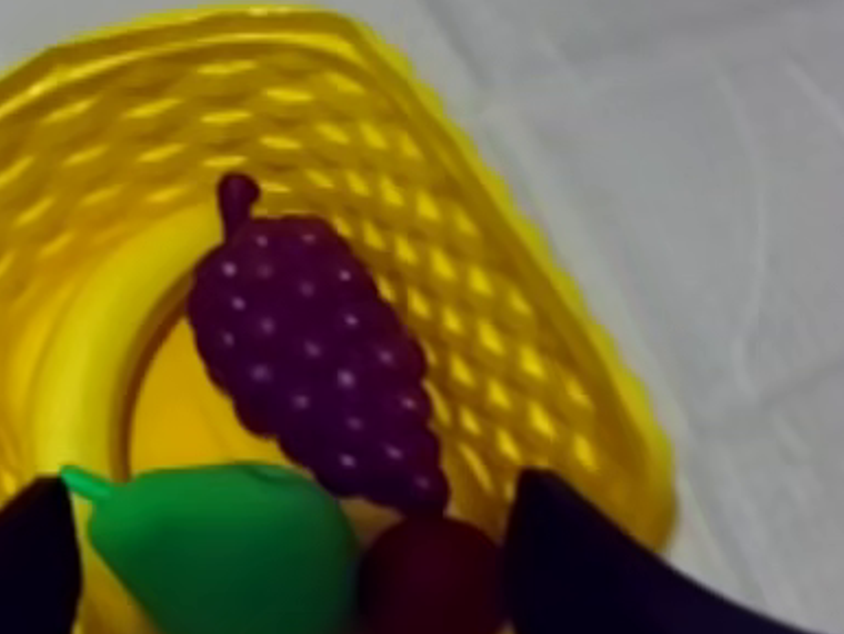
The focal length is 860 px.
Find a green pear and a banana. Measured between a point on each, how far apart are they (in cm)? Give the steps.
Green pear: pixel (222, 540), depth ≈ 23.1 cm
Banana: pixel (126, 297), depth ≈ 27.6 cm
Offset in the image plane ≈ 7.8 cm
Depth offset = 27.6 - 23.1 = 4.5 cm
Straight-line distance = √(offset in the image plane² + depth offset²) = √(7.8² + 4.5²) = 9.0 cm
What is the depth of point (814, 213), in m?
0.34
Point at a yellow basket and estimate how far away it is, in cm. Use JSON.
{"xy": [264, 91], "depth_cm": 27.3}
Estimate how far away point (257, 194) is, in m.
0.30
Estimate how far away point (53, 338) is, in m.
0.27
